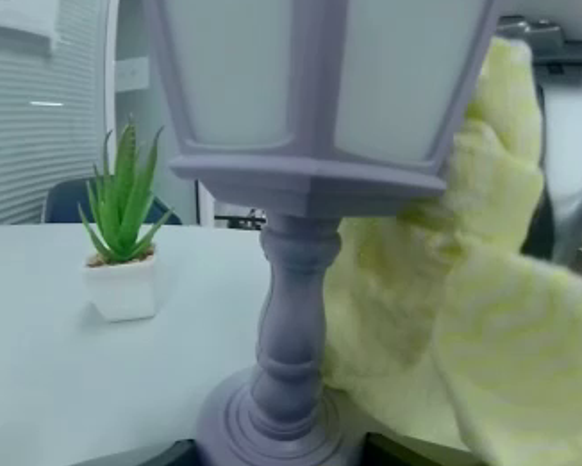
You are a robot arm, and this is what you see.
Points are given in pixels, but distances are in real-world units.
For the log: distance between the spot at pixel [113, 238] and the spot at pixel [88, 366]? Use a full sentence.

The actual distance between the spot at pixel [113, 238] and the spot at pixel [88, 366] is close to 8.4 centimetres.

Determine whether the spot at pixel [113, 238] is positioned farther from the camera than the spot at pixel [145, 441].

yes

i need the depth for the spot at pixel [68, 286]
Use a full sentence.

Looking through the camera, the spot at pixel [68, 286] is about 21.3 centimetres away.

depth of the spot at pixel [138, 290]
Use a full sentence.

Seen from the camera, the spot at pixel [138, 290] lies at a depth of 16.6 centimetres.

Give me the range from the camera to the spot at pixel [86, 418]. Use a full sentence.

The photo places the spot at pixel [86, 418] at a depth of 8.8 centimetres.

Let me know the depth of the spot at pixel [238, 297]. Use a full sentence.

Along the camera's viewing axis, the spot at pixel [238, 297] is 21.8 centimetres out.

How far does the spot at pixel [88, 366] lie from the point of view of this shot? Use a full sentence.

The camera is separated from the spot at pixel [88, 366] by 12.2 centimetres.

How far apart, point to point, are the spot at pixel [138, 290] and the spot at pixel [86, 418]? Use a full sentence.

From the spot at pixel [138, 290] to the spot at pixel [86, 418] it is 9.2 centimetres.

